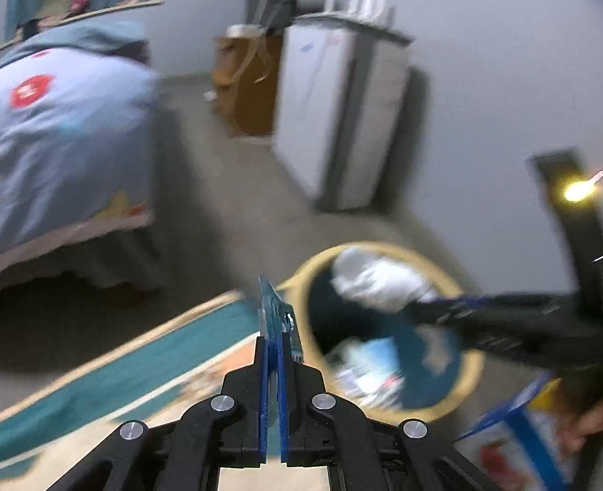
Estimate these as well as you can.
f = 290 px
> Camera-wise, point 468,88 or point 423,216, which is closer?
point 468,88
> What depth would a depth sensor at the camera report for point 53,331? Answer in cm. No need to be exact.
46cm
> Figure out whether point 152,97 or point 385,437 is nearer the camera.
point 385,437
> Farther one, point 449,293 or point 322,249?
point 322,249
